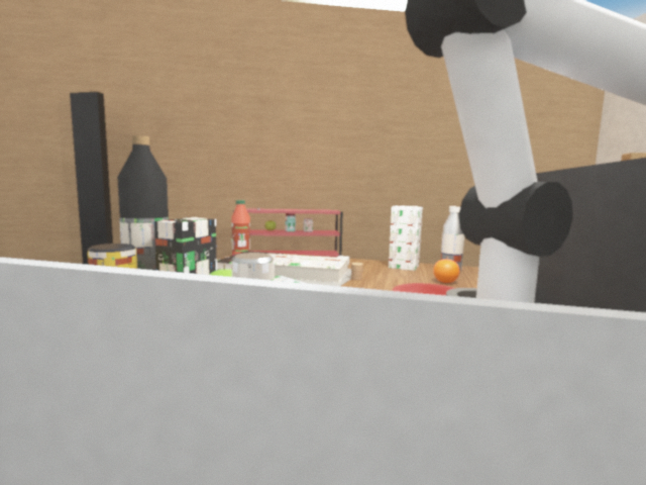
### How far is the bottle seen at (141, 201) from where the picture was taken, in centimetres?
68.3

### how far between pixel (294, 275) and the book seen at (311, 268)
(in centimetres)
4.7

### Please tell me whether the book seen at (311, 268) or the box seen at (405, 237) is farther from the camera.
box

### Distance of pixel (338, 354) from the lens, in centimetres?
32.6

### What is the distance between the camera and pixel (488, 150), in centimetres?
37.9

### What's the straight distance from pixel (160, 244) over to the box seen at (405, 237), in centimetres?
63.2

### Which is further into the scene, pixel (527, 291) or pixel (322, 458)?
pixel (527, 291)

